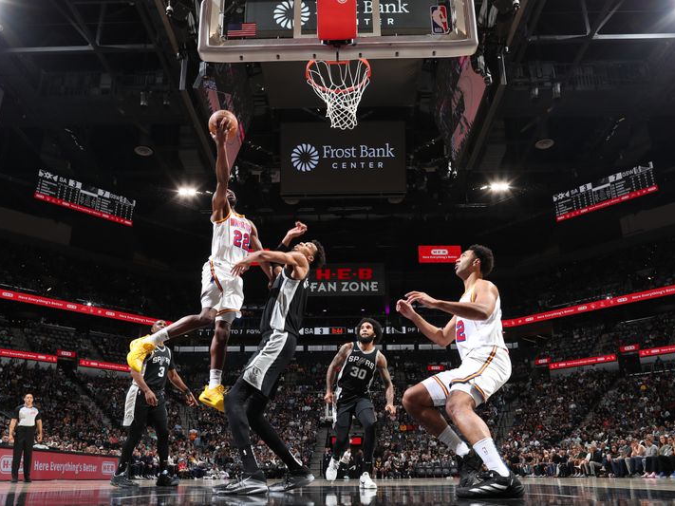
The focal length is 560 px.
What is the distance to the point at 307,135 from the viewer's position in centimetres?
1280

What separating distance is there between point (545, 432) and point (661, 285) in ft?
26.6

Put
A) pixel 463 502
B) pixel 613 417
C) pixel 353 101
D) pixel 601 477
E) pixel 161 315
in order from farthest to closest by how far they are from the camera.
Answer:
pixel 161 315 → pixel 613 417 → pixel 601 477 → pixel 353 101 → pixel 463 502

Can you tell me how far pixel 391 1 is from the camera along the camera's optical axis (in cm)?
640

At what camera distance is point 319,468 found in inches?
875

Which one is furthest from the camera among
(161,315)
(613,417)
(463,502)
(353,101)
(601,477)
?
(161,315)

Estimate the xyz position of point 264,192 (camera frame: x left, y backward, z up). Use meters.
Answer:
(2.65, -20.05, 2.20)

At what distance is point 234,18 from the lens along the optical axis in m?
6.36

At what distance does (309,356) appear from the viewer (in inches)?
1259

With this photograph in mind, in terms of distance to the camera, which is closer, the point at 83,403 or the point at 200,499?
the point at 200,499

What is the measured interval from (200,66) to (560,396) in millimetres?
23235

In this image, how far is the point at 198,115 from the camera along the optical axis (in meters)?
10.5

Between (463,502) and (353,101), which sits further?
(353,101)

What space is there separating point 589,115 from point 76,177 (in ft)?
51.7

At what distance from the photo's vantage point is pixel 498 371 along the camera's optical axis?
13.6ft

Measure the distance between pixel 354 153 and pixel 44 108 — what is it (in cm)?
766

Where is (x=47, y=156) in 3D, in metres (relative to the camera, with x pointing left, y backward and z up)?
(9.44, -17.99, 3.16)

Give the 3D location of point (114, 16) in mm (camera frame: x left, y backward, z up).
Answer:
(4733, -11721, 5014)

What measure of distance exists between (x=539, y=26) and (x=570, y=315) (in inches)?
739

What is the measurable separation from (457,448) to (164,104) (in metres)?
10.4

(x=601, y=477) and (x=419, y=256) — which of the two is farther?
(x=419, y=256)

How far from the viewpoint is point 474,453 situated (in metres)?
4.59

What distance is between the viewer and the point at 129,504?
10.8ft
